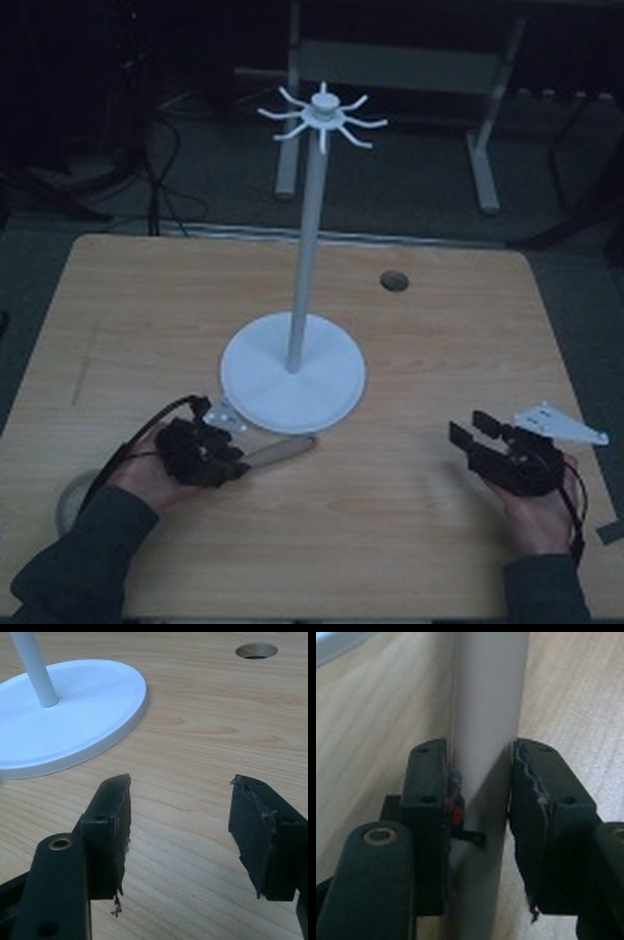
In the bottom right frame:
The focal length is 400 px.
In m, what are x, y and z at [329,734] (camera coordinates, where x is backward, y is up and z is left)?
(-0.121, 0.016, 0.043)

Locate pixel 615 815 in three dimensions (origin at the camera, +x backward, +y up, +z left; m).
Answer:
(-0.126, -0.009, -0.044)

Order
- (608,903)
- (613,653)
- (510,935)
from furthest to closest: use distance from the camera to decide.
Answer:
(613,653)
(510,935)
(608,903)

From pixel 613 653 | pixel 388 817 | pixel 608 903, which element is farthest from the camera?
pixel 613 653

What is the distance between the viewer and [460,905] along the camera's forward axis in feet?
0.31

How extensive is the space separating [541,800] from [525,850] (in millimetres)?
14

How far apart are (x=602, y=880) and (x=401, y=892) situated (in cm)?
3.3

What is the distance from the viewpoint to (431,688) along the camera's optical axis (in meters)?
0.13

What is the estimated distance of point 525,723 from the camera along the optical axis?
0.13 metres

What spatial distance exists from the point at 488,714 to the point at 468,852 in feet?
0.11

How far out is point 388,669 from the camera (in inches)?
4.99

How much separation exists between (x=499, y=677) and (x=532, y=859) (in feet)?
0.14

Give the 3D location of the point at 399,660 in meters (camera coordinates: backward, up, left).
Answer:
(-0.128, 0.041, 0.023)

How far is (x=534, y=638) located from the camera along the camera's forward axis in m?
0.14

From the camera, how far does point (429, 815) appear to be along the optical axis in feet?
0.24

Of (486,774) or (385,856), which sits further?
(486,774)

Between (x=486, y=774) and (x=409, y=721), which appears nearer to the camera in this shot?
(x=486, y=774)

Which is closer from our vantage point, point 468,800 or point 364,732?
point 468,800

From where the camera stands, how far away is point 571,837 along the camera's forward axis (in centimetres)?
7.6

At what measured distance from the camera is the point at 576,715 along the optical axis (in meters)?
0.13

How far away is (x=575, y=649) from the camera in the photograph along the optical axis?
0.445 feet

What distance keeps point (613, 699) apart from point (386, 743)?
75mm

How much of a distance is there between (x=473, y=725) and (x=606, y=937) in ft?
0.17
